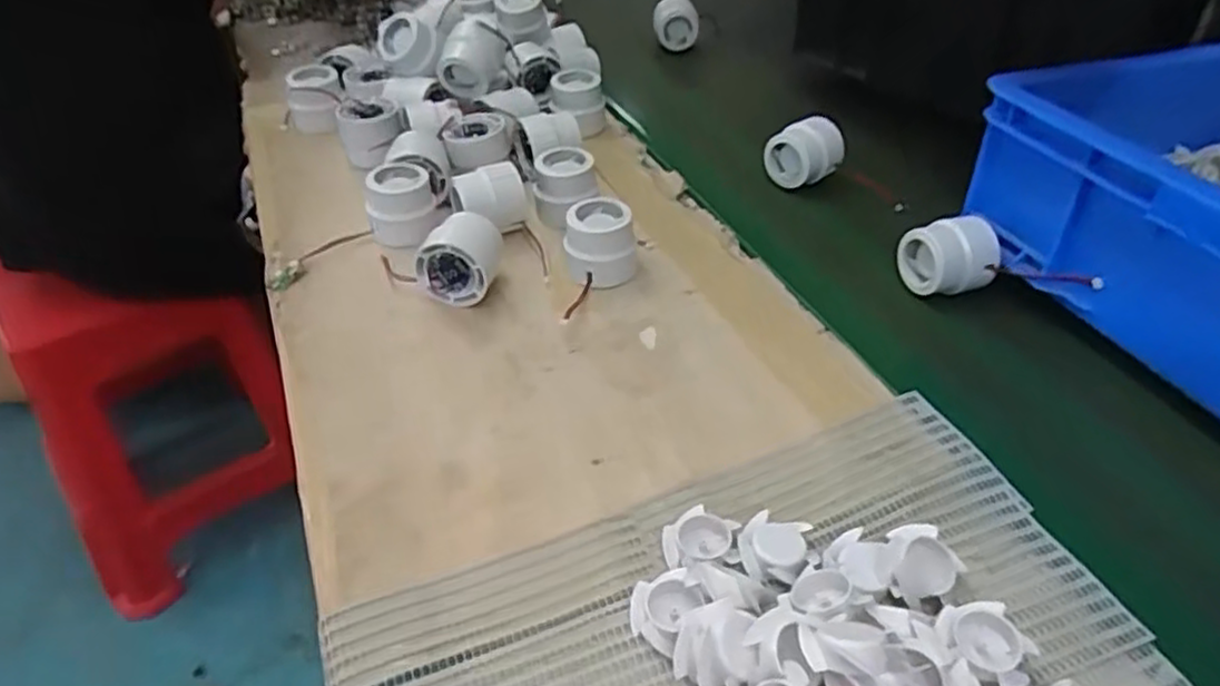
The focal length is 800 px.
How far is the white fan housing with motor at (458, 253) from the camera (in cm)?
58.2
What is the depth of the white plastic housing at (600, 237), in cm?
59.2
